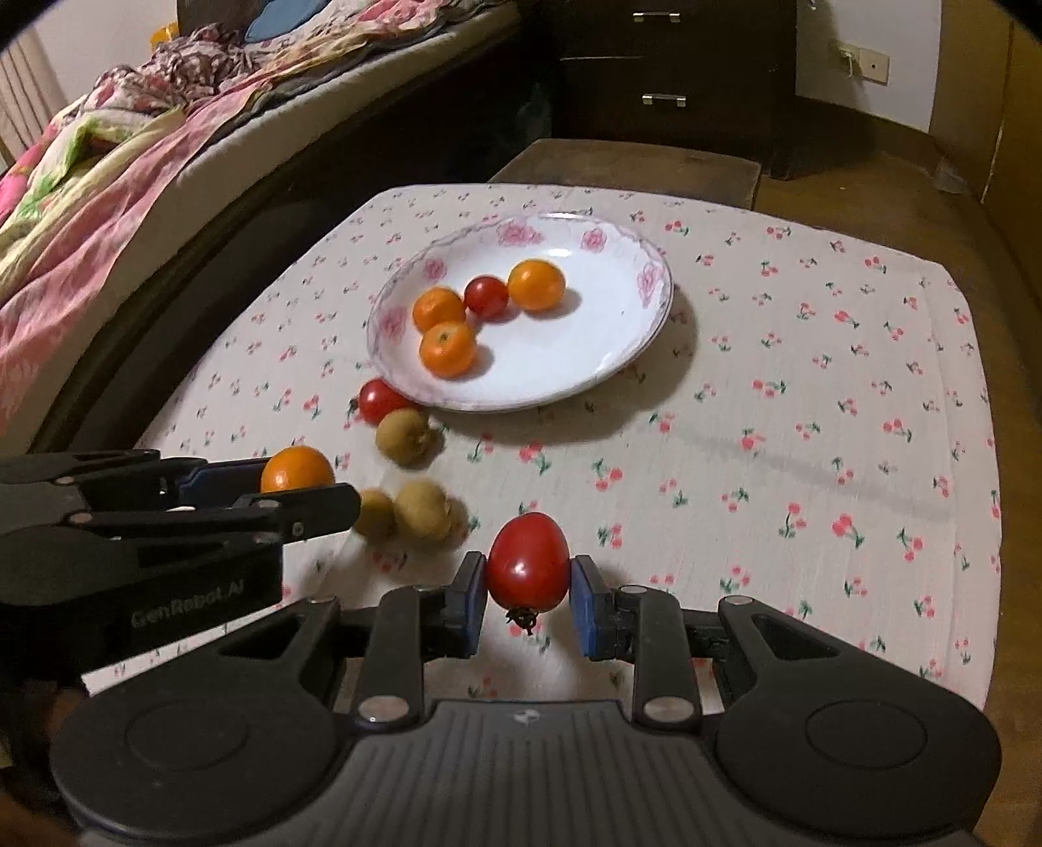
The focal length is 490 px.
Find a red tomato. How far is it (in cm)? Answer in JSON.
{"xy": [486, 295], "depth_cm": 29.3}
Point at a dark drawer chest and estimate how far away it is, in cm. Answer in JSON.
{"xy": [703, 75], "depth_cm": 71.5}
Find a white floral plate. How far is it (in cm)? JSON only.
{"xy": [533, 359], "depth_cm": 28.2}
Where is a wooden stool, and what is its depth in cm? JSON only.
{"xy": [624, 166], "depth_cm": 44.3}
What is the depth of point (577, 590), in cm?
12.4
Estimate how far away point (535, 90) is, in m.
0.848
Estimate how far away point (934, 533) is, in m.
0.176
